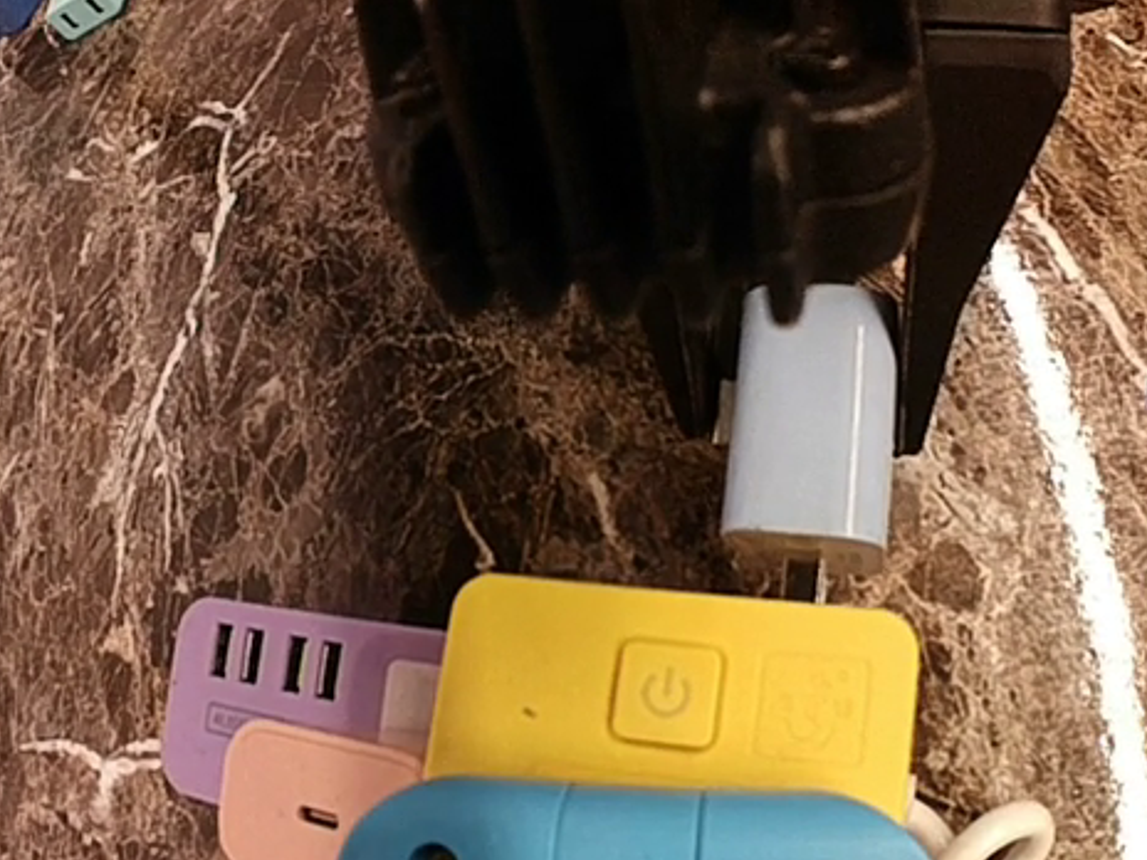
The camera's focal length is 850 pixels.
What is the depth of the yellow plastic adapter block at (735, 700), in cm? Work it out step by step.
Real span ≈ 5.8 cm
Opposite edges: (441, 674), (914, 716)
Span in pixels = √((914 − 441)² + (716 − 674)²) = 475 px
Distance from the camera = focal length × real span / span in pixels = 850 × 5.8 / 475 = 10.4 cm
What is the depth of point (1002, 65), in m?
0.09
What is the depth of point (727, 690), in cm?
9.7
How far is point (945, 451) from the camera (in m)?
0.19
